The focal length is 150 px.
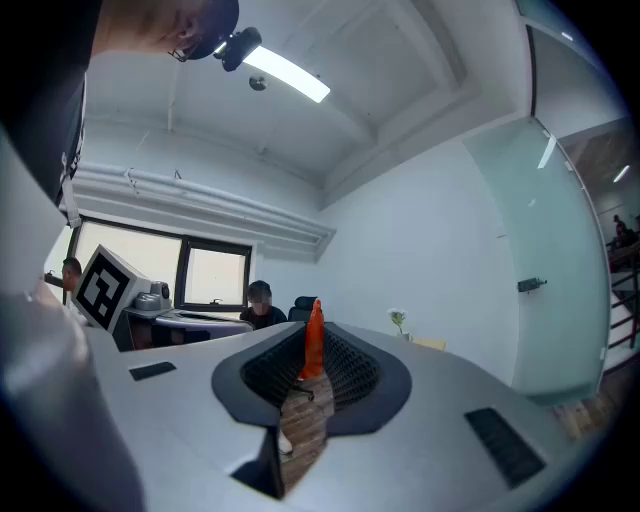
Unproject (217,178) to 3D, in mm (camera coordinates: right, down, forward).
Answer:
(-1405, -1023, 1751)

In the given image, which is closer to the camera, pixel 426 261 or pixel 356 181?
pixel 426 261

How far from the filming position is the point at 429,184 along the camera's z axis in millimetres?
1272

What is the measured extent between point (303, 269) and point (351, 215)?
1118 mm

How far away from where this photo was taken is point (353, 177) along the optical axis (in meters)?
2.340

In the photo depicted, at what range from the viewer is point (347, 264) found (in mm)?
2034

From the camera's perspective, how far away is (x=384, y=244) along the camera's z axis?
1.635 metres

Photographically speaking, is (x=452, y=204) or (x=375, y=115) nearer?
(x=452, y=204)

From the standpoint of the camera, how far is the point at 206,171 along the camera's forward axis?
1.663m

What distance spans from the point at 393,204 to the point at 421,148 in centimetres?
90.5

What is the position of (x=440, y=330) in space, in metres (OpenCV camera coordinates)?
(1.070, 0.691, 1.025)

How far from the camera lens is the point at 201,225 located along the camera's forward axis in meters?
1.646

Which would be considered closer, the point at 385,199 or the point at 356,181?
the point at 385,199

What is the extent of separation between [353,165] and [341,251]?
1.508 meters

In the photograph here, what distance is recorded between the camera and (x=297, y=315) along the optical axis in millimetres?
1819

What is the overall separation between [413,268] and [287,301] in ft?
5.549

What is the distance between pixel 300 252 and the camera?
7.967ft

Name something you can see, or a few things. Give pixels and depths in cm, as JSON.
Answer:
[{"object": "shrimp", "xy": [312, 338], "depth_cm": 9.9}]
